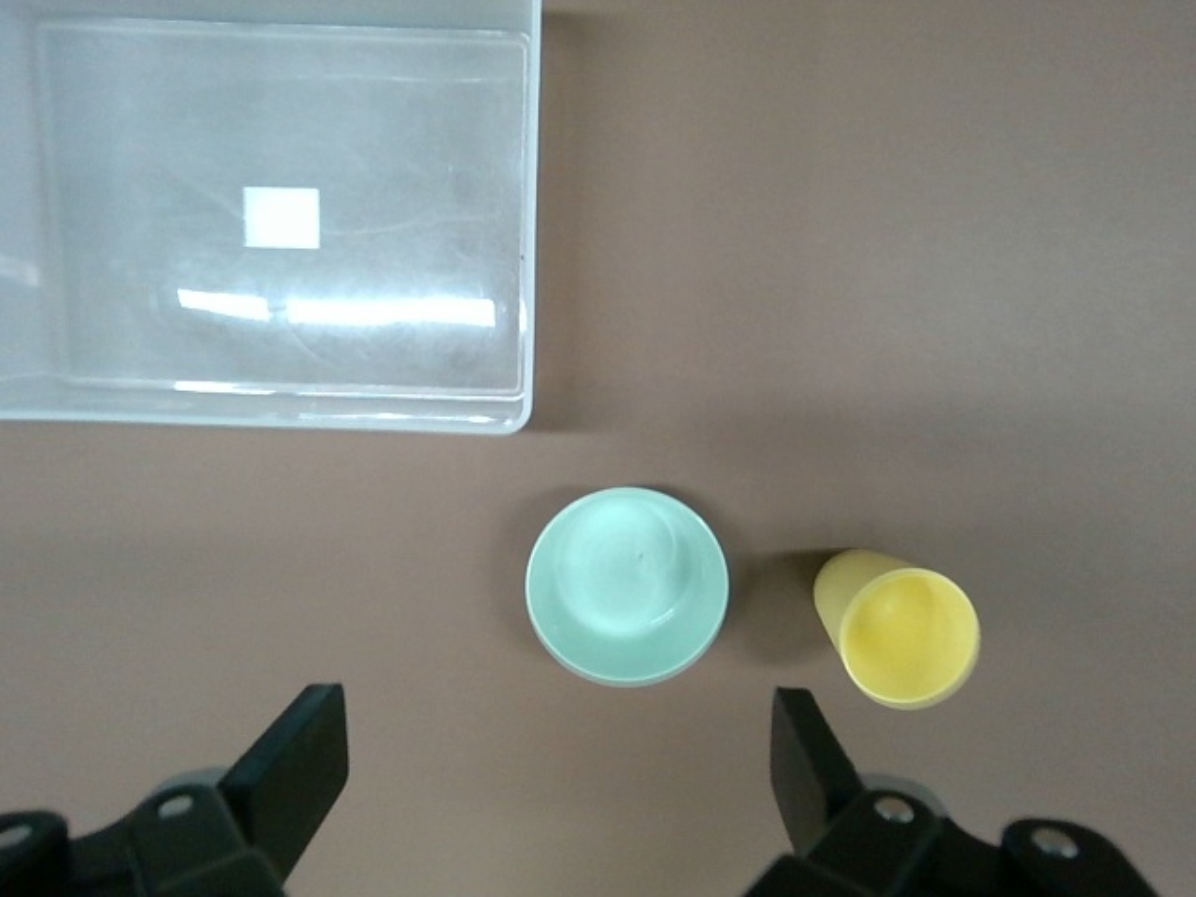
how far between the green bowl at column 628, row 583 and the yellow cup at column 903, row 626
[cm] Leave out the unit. 16.7
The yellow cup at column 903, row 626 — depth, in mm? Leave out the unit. 432
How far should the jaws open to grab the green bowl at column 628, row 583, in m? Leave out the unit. 0.119
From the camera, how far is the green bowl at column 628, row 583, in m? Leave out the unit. 0.460
